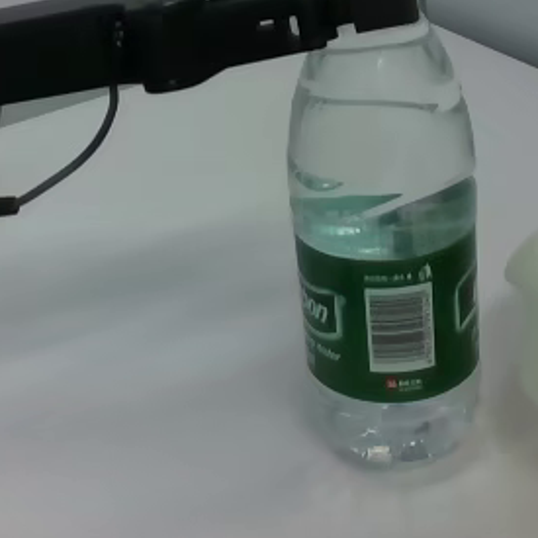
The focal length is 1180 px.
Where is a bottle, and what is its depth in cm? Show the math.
Position in the image: (384, 190)
Edges: (291, 194), (474, 190)
Size in the image = sqrt((474 - 291)**2 + (194 - 190)**2) = 183 px
Physical size ~ 5.9 cm
Distance = focal length * physical size / size in the image = 1180 * 5.9 / 183 = 38.0 cm
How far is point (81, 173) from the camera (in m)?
0.691
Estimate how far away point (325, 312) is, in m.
0.382
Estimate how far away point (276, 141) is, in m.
0.686
